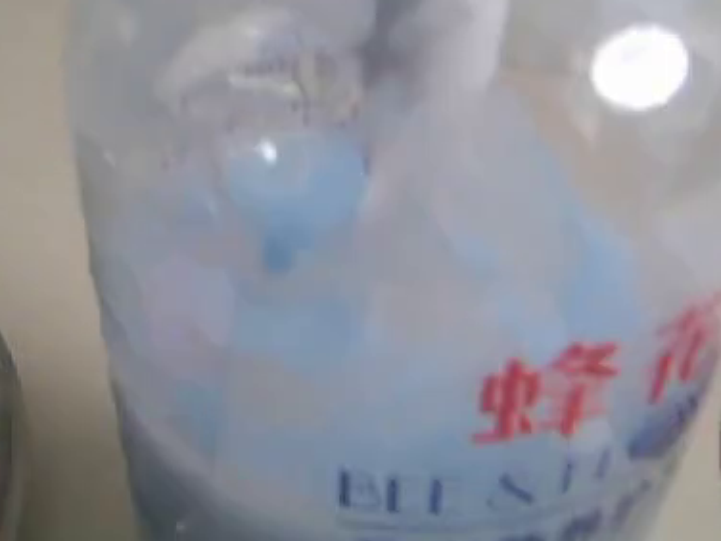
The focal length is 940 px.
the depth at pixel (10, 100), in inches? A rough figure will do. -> Around 15 in.
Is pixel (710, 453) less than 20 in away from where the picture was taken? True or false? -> True.
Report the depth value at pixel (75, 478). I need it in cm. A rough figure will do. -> Estimated at 24 cm.
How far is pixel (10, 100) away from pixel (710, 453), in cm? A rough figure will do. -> It's about 28 cm.
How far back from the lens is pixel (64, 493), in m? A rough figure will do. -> Looks like 0.24 m.
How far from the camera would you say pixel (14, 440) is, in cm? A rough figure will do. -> I'd say 24 cm.
